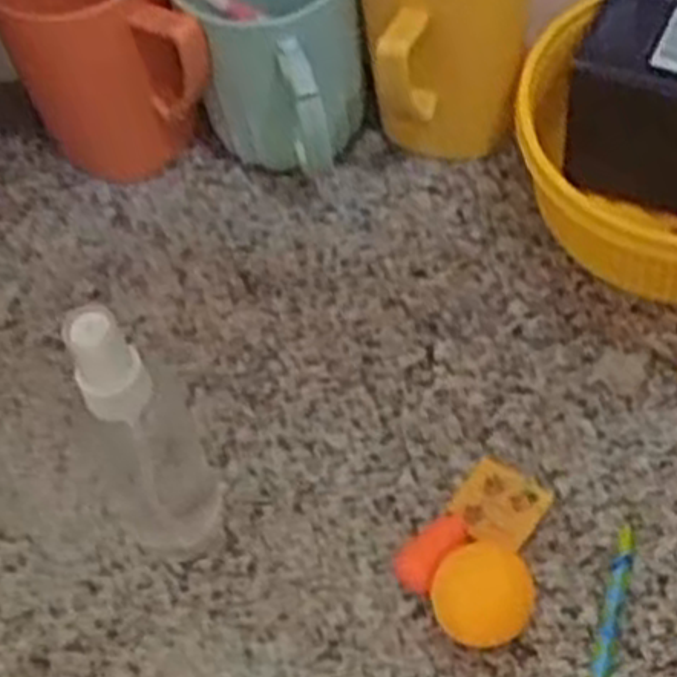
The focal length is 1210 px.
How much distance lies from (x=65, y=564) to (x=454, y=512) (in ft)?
0.524

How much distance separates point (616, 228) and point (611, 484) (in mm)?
108

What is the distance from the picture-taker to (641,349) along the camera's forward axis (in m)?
0.525

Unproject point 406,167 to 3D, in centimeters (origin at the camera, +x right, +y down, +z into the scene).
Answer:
(3.4, -8.4, 59.5)

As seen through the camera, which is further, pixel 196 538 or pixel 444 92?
pixel 444 92

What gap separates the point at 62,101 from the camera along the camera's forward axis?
57.9cm

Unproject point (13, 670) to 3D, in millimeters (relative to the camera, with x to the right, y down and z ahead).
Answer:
(-126, 129, 476)

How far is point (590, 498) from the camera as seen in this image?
1.607 feet

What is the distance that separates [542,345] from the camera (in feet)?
1.745

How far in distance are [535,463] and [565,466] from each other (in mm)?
13

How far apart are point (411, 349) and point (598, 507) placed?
11.1 centimetres

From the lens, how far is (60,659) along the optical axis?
47.6cm

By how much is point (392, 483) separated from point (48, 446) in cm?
15.1

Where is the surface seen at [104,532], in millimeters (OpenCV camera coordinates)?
(-96, 80, 501)

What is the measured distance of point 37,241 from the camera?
23.27 inches

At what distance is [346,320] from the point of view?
54.9cm

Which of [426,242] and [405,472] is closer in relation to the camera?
[405,472]

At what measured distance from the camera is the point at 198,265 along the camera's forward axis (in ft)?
1.884

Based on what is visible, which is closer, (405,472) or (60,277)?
(405,472)

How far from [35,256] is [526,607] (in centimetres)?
29.0

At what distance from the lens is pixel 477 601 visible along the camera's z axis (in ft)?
1.475
